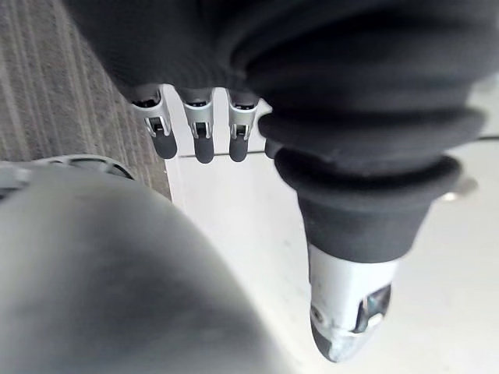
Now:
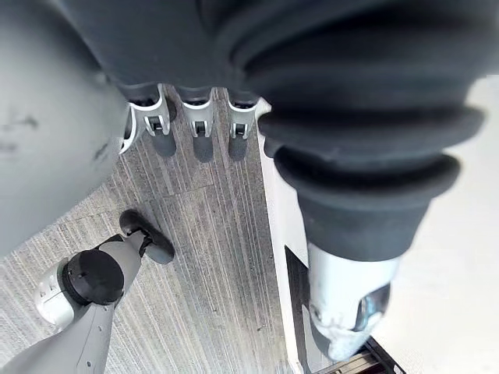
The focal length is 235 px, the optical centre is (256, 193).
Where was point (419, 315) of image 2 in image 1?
out of view
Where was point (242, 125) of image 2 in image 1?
on the gripper
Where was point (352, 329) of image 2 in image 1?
on the gripper
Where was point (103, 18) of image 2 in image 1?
on the gripper
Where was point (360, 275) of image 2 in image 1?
on the gripper
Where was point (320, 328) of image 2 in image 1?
on the gripper
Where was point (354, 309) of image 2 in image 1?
on the gripper
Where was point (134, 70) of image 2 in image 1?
on the gripper
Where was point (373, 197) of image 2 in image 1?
on the gripper
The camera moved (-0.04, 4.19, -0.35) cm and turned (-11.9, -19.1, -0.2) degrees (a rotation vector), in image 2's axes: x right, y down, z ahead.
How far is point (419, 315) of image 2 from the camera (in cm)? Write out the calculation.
In image 1: out of view, so can't triangulate
Estimated depth ≈ 31.6 cm
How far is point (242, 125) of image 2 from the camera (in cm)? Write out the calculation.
In image 1: it moves with the camera, so can't triangulate
Estimated depth ≈ 15.3 cm
